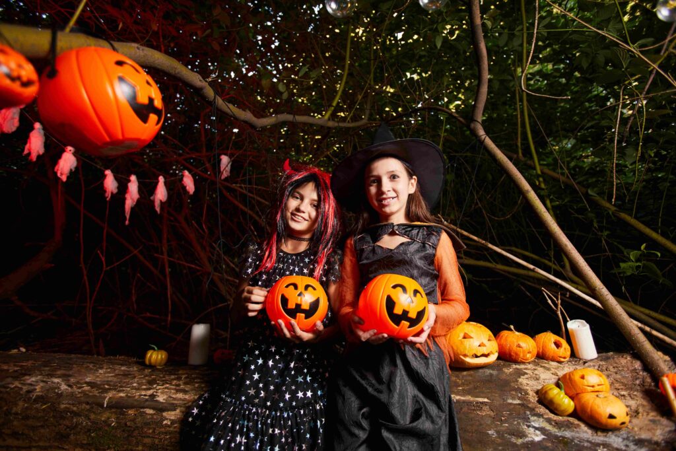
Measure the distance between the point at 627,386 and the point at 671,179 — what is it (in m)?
1.70

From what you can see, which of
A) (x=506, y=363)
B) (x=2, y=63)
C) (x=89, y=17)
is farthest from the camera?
(x=89, y=17)

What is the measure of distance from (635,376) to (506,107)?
9.26 ft

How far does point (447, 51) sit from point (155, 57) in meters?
3.18

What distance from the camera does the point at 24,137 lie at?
394 centimetres

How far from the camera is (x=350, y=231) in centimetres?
228

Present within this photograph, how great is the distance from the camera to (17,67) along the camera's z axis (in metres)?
0.88

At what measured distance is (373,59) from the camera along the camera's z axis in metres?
3.58

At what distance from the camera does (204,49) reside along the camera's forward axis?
3.77m

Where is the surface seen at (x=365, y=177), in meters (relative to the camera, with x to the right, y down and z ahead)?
(0.15, -0.26, 2.13)

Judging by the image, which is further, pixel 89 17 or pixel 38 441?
pixel 89 17

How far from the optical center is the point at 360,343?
1.92 m

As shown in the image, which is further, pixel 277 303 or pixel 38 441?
pixel 38 441

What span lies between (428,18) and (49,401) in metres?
3.53

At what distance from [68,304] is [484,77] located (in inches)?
188

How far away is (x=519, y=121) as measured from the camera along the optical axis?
313 cm

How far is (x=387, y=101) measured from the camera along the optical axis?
397cm

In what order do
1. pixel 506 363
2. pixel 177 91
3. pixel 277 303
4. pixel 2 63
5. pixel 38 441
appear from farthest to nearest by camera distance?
pixel 177 91 > pixel 506 363 > pixel 38 441 > pixel 277 303 > pixel 2 63

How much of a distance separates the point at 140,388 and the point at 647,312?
3.68 m

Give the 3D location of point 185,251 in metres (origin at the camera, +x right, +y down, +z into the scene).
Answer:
(-1.92, 0.33, 4.96)

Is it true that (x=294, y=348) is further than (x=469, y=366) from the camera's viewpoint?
No

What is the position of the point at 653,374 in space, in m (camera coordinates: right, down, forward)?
(1.93, 0.91, 2.40)

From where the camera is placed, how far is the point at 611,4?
238 centimetres
